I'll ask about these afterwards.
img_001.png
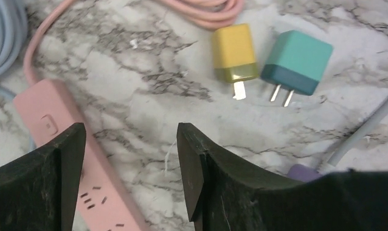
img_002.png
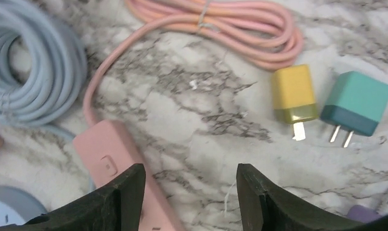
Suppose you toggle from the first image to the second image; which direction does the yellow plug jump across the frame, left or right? right
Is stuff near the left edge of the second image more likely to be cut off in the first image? yes
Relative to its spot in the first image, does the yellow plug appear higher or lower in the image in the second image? lower
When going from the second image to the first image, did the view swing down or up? down
